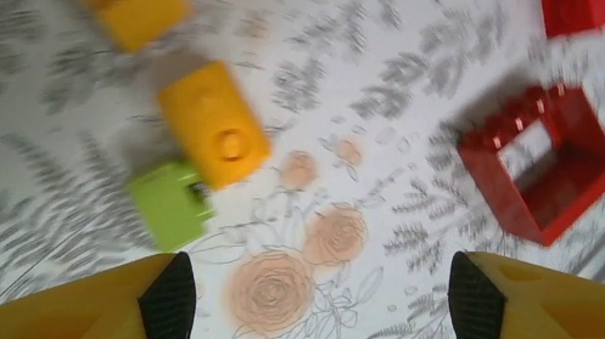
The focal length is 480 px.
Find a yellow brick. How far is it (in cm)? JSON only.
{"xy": [214, 123], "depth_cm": 18.5}
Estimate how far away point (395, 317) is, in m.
0.24
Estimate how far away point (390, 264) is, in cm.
24.0
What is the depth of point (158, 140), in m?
0.21
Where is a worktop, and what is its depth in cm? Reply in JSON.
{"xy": [384, 52], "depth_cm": 24.0}
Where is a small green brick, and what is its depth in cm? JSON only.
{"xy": [171, 203], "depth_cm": 17.7}
